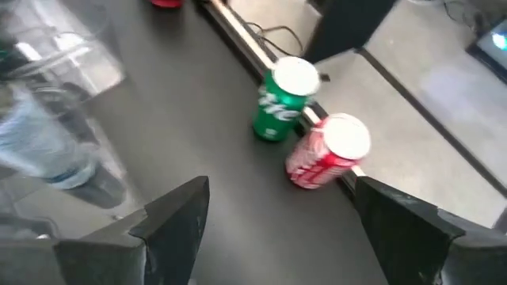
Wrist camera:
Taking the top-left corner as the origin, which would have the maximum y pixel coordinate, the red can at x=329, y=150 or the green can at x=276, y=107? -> the red can
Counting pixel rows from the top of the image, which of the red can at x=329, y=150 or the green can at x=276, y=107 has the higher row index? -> the red can
